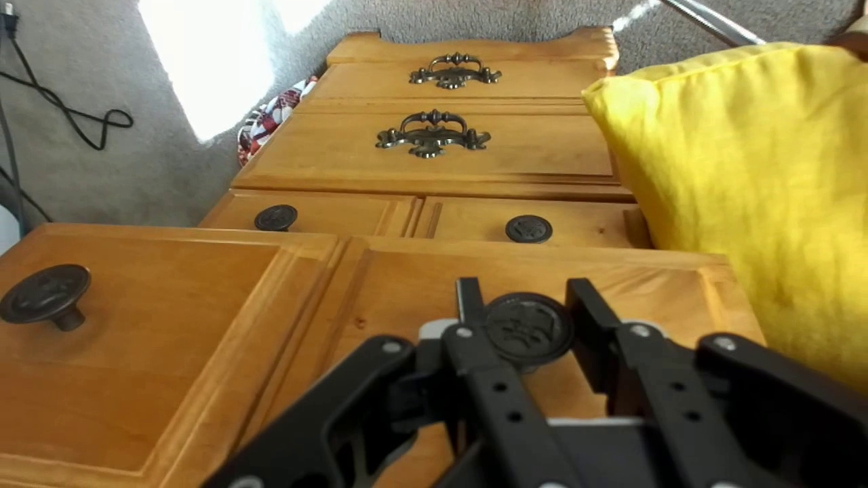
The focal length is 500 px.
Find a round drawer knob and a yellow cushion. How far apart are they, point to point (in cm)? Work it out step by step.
Round drawer knob: at (529, 228), depth ≈ 33.3 cm
Yellow cushion: at (734, 126), depth ≈ 27.5 cm
Offset across the image ≈ 11.6 cm
Depth offset = 33.3 − 27.5 = 5.8 cm
Distance = √(offset across the image² + depth offset²) = √(11.6² + 5.8²) = 13.0 cm
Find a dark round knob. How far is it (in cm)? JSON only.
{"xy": [41, 299], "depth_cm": 19.7}
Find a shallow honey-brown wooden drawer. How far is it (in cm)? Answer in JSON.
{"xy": [131, 390], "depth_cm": 18.3}
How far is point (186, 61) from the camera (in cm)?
82.5
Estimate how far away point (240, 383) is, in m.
0.18
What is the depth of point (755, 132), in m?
0.27
